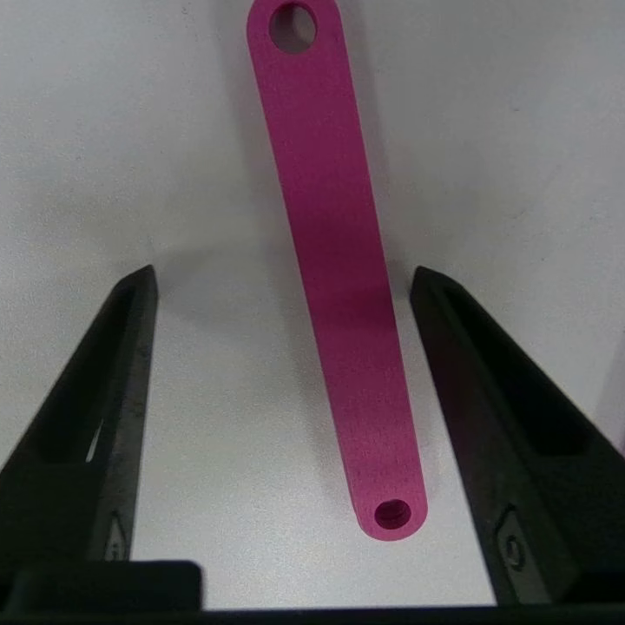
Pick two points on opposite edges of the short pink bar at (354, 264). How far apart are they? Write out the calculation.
True span ≈ 1.8 cm
Edge pixels: (300, 275), (385, 258)
Span in pixels = √((385 - 300)² + (275 - 258)²) = 87 px
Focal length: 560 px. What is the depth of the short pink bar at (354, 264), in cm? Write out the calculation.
Distance from the camera = focal length × true span / span in pixels = 560 × 1.8 / 87 = 11.6 cm
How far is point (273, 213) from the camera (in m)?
0.120
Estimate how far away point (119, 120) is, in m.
0.114
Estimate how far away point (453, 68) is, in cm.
11.2
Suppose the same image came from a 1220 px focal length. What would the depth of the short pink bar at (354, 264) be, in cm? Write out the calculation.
Distance from the camera = focal length × true span / span in pixels = 1220 × 1.8 / 87 = 25.2 cm
